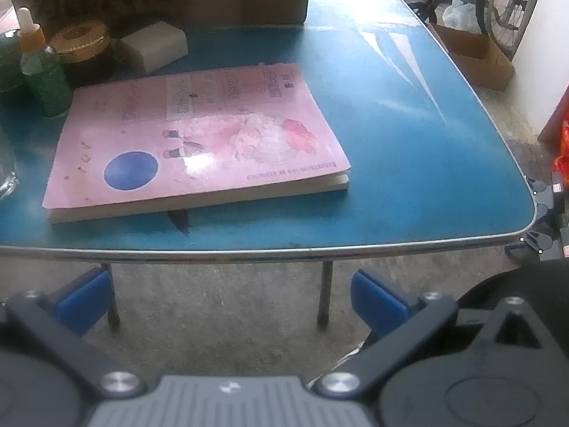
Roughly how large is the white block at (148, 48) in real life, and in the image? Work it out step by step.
Physical size ≈ 5.8 cm
Opposite edges: (126, 61), (182, 31)
Size in pixels = √((182 − 126)² + (61 − 31)²) = 64 px
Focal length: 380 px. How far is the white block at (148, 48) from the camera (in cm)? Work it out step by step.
Distance from the camera = focal length × physical size ÷ size in pixels = 380 × 5.8 ÷ 64 = 34.4 cm
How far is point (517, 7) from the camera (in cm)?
110.9
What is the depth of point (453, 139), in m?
0.276
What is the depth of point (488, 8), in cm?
111.7
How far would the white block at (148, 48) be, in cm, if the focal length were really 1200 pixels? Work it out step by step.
Distance from the camera = focal length × physical size ÷ size in pixels = 1200 × 5.8 ÷ 64 = 108.8 cm
